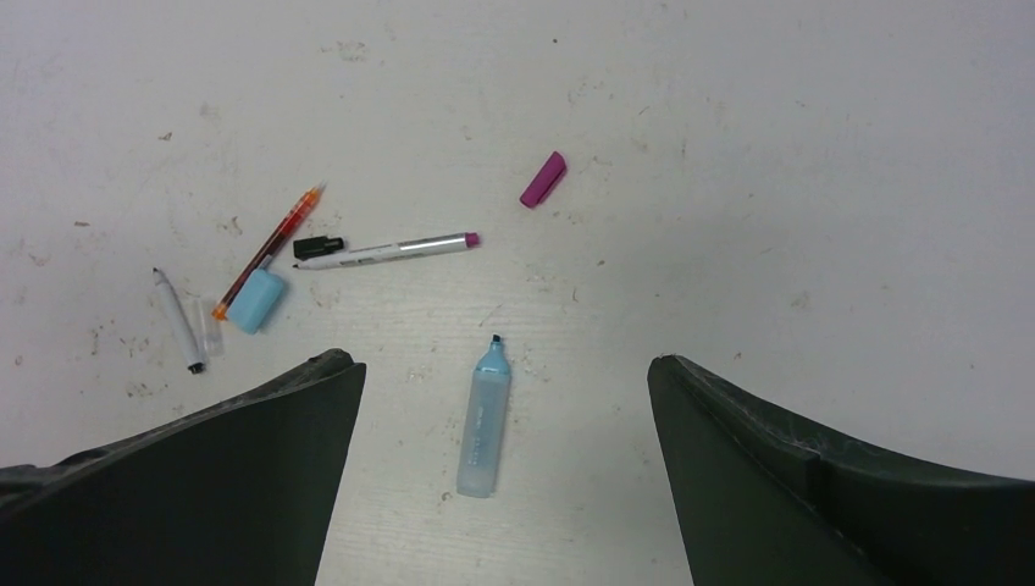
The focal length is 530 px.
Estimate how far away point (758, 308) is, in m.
0.34
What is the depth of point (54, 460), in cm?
37.5
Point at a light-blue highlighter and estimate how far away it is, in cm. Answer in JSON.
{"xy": [483, 418], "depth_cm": 34.0}
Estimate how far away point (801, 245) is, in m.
0.35
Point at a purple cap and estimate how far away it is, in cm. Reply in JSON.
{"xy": [543, 178], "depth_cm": 36.5}
